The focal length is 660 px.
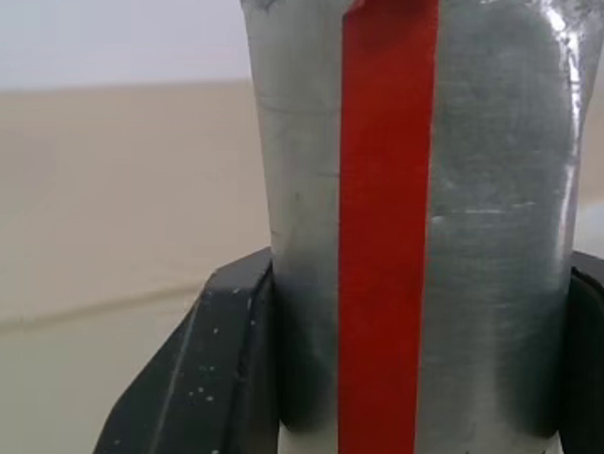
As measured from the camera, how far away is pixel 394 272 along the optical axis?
0.069 meters

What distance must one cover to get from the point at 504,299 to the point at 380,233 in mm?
16

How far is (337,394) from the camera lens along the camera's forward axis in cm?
8.2

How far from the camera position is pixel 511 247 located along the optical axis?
70 millimetres

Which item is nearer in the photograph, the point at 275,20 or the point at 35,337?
the point at 275,20

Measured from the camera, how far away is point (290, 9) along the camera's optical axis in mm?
69

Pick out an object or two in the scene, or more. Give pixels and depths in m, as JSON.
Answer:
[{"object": "red tape strip", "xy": [419, 233], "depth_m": 0.068}]

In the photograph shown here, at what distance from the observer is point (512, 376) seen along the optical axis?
0.076 m

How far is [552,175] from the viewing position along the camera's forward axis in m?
0.070

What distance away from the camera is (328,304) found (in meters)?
0.078

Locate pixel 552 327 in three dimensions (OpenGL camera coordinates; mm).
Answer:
(30, -12, -77)

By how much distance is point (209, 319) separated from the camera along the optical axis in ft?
0.253

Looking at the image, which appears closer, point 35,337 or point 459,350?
point 459,350

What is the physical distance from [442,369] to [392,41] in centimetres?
3.6

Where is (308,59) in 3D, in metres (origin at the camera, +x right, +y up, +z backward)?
(0.001, 0.017, -0.069)

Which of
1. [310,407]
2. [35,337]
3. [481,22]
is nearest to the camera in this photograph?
[481,22]
